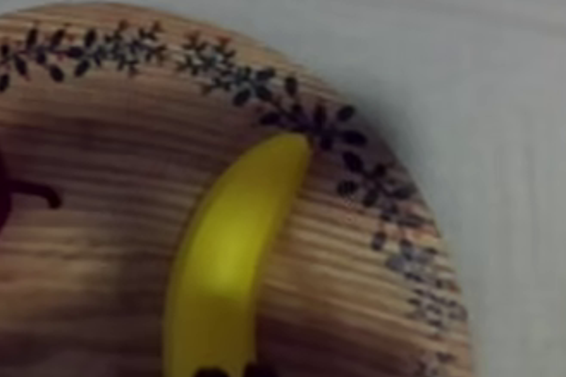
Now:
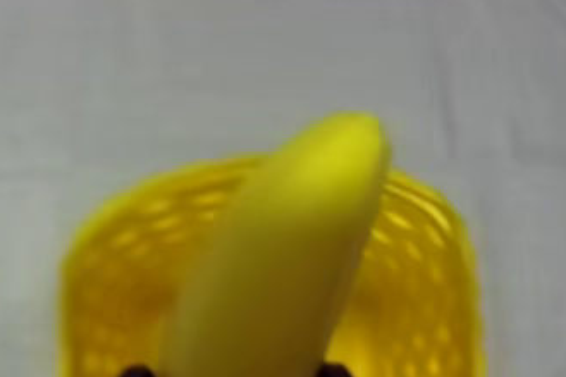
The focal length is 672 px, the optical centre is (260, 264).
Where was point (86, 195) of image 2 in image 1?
out of view
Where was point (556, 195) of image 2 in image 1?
out of view
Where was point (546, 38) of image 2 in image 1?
out of view
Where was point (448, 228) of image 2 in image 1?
out of view
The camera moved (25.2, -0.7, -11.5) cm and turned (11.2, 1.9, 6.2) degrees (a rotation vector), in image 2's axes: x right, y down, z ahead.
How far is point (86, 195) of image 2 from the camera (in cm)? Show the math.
Match in image 1: out of view, so can't triangulate
Depth ≈ 39.0 cm
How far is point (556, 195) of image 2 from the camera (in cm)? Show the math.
Match in image 1: out of view, so can't triangulate
Depth ≈ 41.0 cm
